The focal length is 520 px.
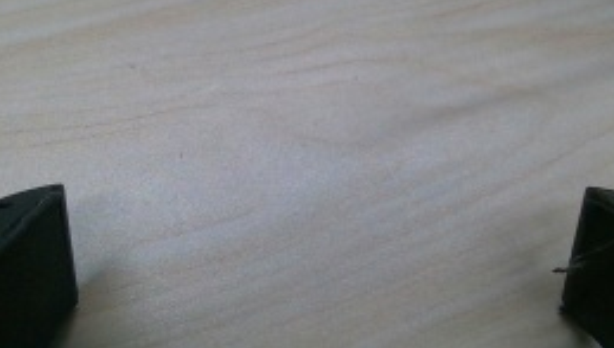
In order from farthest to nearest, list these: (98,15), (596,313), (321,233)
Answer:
1. (98,15)
2. (321,233)
3. (596,313)

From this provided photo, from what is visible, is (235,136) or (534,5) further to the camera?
(534,5)

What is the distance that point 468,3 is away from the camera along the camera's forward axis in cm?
13.7

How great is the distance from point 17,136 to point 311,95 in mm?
68

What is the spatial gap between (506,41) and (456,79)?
0.018 meters

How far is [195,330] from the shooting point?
9.6 cm

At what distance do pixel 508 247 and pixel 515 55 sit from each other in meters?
0.051

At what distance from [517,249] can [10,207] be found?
0.094 metres

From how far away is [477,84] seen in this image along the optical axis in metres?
0.126

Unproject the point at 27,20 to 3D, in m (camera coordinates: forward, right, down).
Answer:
(0.127, -0.072, -0.040)

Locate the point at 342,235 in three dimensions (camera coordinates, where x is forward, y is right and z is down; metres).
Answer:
(0.107, 0.007, 0.013)

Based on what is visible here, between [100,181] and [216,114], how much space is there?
0.030 meters

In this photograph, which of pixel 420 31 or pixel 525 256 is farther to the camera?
pixel 420 31

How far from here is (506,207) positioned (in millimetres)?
112

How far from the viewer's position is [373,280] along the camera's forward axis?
0.103 metres

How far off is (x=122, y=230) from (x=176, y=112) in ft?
0.100

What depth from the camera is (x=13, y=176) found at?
0.108 metres

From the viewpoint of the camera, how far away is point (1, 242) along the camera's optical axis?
0.067 meters

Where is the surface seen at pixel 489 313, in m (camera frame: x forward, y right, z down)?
(0.101, 0.035, 0.027)

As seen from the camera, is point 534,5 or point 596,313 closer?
point 596,313

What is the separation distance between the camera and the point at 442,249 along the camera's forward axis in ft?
0.350

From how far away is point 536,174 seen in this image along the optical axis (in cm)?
11.6

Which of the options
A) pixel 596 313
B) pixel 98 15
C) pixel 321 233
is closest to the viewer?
pixel 596 313
